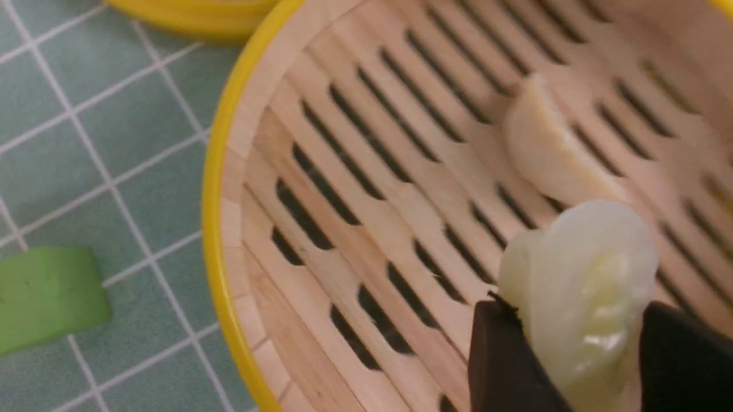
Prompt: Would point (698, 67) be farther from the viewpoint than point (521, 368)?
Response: Yes.

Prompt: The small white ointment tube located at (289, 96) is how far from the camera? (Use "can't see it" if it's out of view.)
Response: can't see it

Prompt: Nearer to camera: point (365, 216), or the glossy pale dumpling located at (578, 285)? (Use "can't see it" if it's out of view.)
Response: The glossy pale dumpling located at (578, 285).

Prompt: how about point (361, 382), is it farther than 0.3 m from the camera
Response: No.

